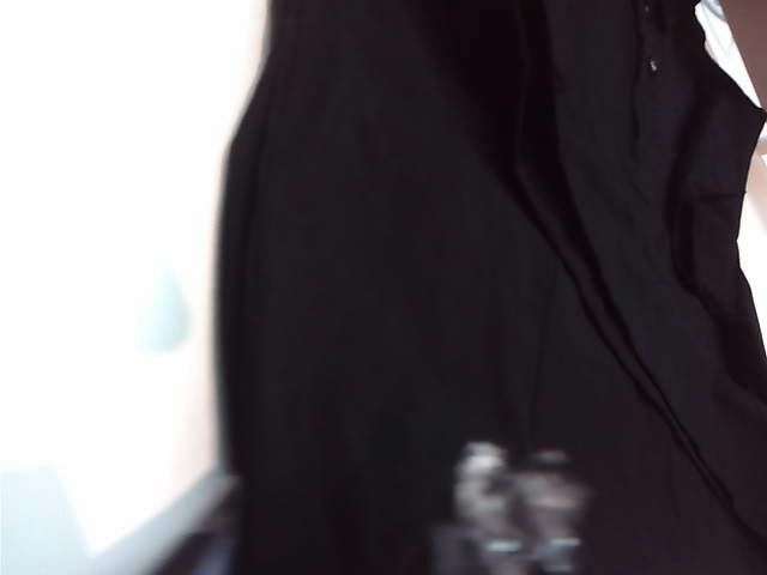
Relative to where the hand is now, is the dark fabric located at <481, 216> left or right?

right

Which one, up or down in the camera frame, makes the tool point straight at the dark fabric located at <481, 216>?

up

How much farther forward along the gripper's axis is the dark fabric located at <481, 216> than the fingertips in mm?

113

